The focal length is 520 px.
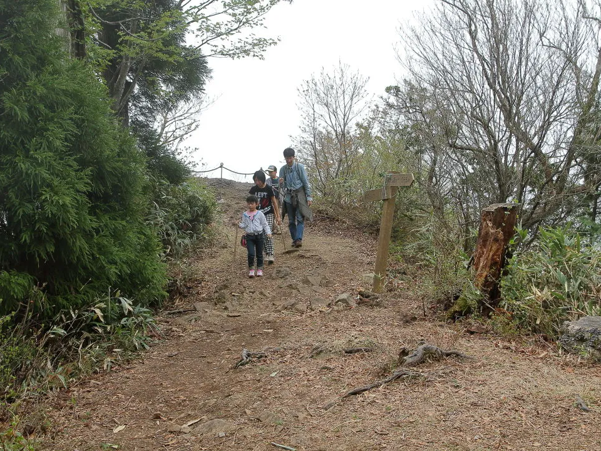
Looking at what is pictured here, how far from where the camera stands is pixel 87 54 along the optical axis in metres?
9.59

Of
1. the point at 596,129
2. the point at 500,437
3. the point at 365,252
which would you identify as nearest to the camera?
the point at 500,437

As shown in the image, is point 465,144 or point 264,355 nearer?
point 264,355

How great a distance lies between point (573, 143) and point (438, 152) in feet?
6.75

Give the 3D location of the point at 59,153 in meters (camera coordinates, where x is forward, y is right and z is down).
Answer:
(5.47, -2.56, -0.77)

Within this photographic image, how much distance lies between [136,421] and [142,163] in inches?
145

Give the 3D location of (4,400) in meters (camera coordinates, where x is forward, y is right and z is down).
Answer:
(4.40, -2.53, 1.49)

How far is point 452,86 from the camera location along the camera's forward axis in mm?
8236

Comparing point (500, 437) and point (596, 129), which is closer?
point (500, 437)

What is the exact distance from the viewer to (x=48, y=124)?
5.41 metres

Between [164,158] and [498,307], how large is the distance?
8.11 meters

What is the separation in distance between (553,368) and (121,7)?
11.0 m

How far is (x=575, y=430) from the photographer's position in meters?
2.93

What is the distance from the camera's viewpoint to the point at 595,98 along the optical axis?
25.1 feet

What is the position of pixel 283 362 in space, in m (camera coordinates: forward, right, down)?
(4.88, -0.16, 1.29)

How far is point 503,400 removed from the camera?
3.36 meters

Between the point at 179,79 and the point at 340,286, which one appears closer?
the point at 340,286

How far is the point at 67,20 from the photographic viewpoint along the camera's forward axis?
763 cm

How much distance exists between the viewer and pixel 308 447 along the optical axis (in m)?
3.16

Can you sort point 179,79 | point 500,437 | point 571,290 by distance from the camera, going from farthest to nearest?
point 179,79 → point 571,290 → point 500,437

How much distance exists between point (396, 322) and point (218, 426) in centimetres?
270

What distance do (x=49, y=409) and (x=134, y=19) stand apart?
347 inches

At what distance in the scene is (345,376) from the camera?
13.8 feet
